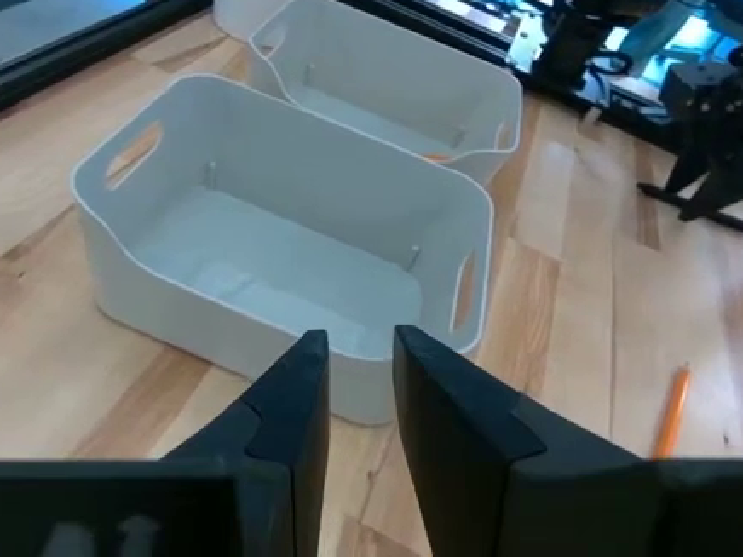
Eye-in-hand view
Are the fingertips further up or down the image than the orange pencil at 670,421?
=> up
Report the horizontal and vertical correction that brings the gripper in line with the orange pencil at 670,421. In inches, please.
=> right: 8.4, down: 6.2
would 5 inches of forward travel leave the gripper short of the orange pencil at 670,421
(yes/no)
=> yes
